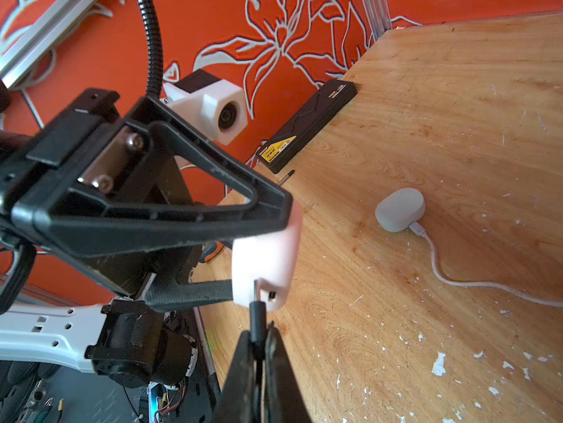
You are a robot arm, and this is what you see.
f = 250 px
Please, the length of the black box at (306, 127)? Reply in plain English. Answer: The longest measurement of the black box at (306, 127) is around 10.0 inches.
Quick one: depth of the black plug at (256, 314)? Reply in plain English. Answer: Relative to the camera, the black plug at (256, 314) sits at a depth of 3.4 inches.
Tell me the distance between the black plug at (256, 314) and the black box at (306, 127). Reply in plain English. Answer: The vector from the black plug at (256, 314) to the black box at (306, 127) has a length of 20.0 inches.
